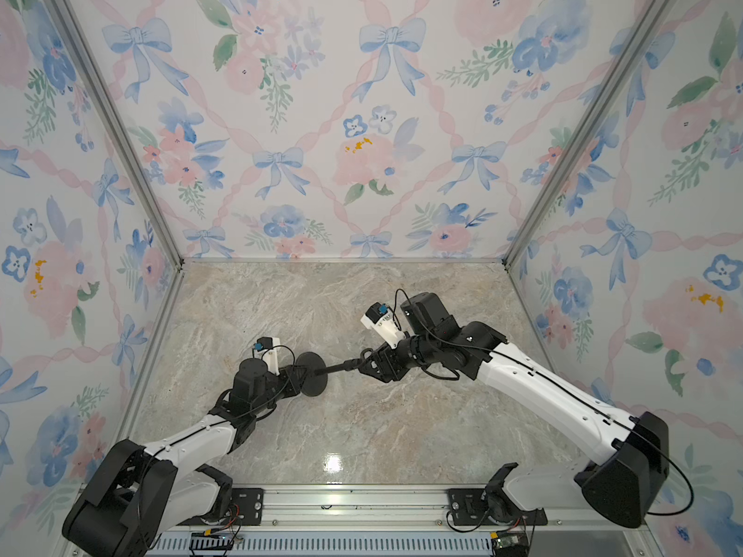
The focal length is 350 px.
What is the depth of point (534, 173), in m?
1.010
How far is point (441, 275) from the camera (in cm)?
119.9
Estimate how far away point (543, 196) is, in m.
1.042
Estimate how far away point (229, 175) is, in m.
1.013
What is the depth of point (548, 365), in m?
1.021
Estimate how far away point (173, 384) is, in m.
0.940
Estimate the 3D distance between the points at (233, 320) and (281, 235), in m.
0.331
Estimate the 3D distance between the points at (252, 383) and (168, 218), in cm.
72.7
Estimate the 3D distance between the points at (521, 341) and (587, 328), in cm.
16.8
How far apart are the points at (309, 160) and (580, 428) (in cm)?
85.2
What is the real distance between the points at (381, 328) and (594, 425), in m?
0.356
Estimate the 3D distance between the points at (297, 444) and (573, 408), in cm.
59.2
